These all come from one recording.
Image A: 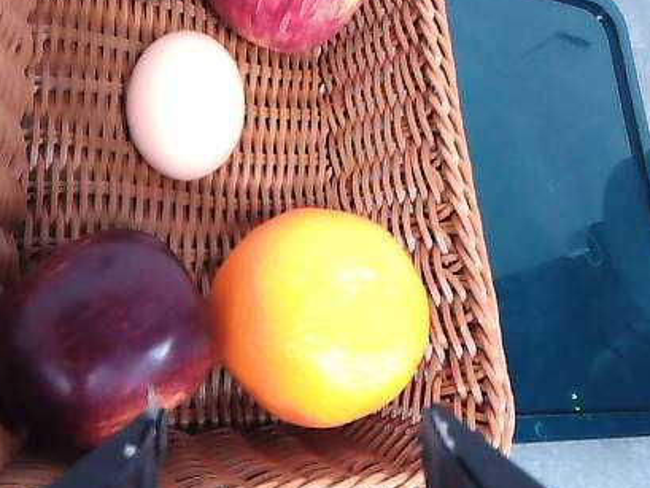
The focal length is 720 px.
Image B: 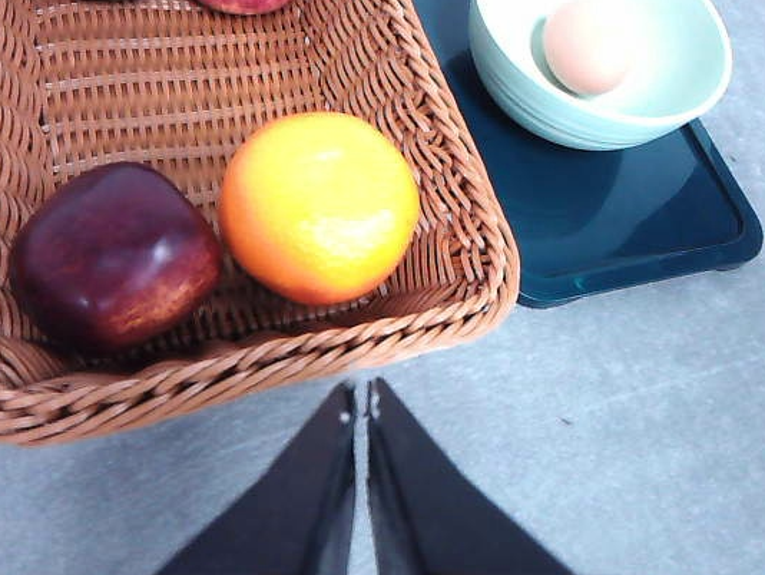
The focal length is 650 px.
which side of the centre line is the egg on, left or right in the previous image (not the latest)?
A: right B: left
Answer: B
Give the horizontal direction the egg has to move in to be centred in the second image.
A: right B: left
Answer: B
